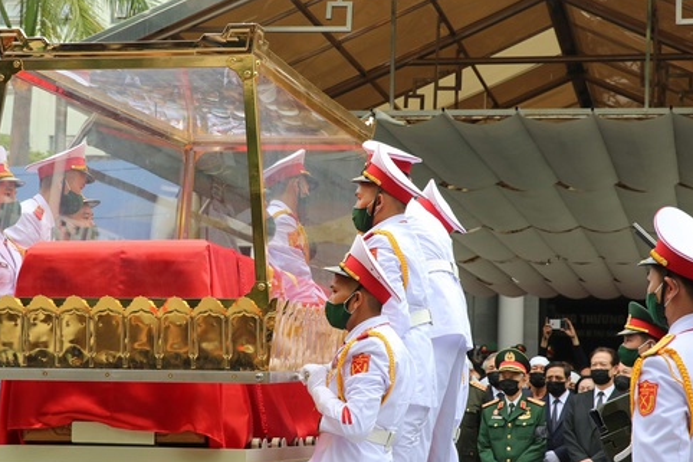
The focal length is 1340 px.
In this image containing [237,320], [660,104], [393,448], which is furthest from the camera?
[660,104]

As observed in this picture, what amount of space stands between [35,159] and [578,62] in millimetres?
8408

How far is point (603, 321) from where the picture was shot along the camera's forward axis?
22.6 meters

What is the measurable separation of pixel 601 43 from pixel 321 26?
3.51m

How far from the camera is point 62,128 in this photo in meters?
5.91

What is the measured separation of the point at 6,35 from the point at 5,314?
3.94ft

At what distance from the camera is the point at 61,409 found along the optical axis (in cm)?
533

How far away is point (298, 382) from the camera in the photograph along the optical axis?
605 cm

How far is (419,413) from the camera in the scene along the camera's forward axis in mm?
6380

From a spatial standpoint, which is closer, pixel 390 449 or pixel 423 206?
pixel 390 449

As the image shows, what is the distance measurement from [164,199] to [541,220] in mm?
8397

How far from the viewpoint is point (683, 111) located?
1057cm

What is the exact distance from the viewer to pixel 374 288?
5.59m

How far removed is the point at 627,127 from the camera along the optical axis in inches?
426

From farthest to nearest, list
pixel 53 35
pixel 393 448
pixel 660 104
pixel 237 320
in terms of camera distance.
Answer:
pixel 53 35, pixel 660 104, pixel 393 448, pixel 237 320

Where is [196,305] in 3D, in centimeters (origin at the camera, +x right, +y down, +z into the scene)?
(-58, 29, 519)

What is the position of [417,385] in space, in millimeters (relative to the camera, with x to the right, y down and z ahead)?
(339, 733, 6375)

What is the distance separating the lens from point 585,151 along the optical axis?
11.5m

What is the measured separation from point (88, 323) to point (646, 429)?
216 cm

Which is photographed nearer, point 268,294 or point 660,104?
point 268,294

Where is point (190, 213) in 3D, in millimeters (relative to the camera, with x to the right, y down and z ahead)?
(-722, -80, 6184)

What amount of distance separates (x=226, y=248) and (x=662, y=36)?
7.66 meters
